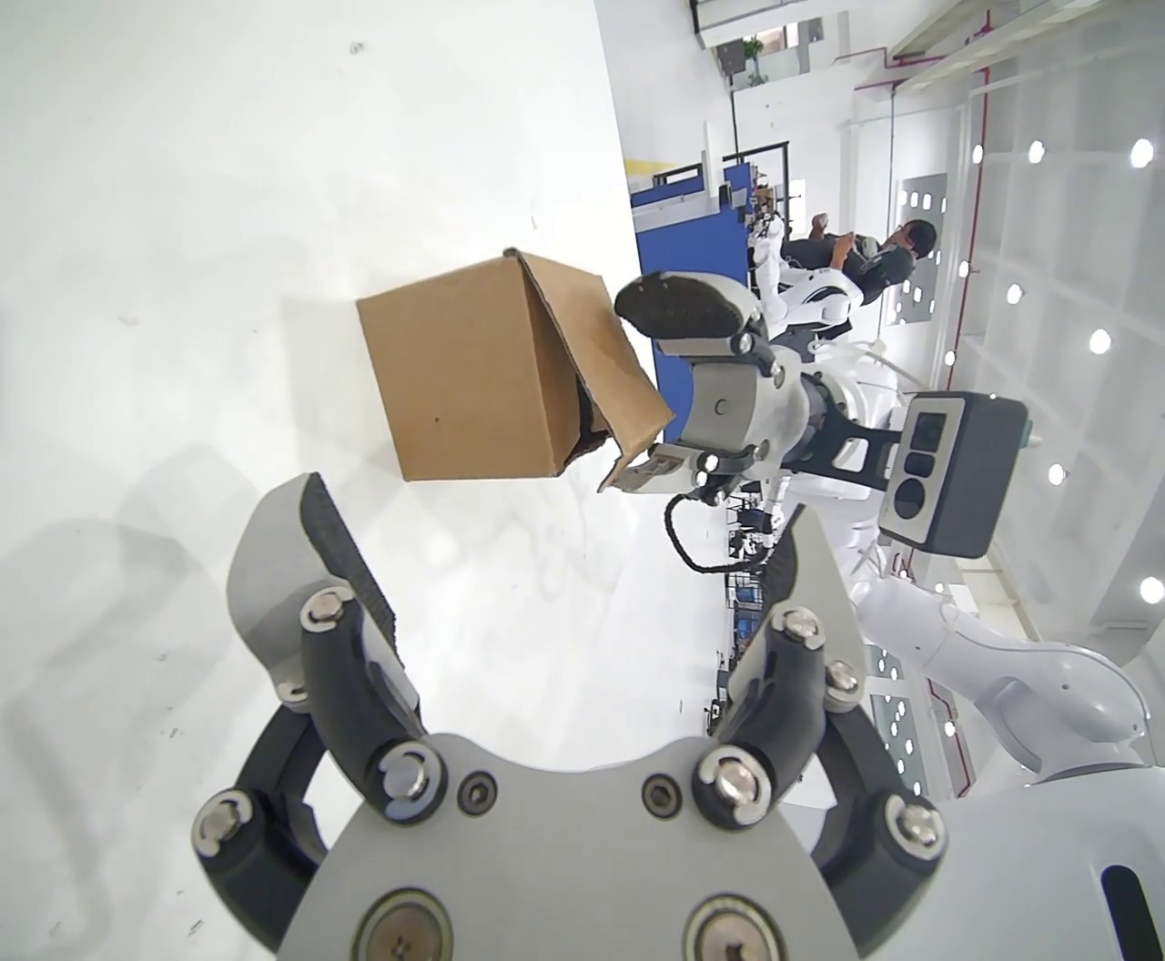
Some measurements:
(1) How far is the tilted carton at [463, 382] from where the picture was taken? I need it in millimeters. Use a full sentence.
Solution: The distance between the lens and the tilted carton at [463, 382] is 174 millimeters.
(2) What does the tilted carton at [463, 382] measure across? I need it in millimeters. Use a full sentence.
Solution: The tilted carton at [463, 382] has a width of 114 millimeters.
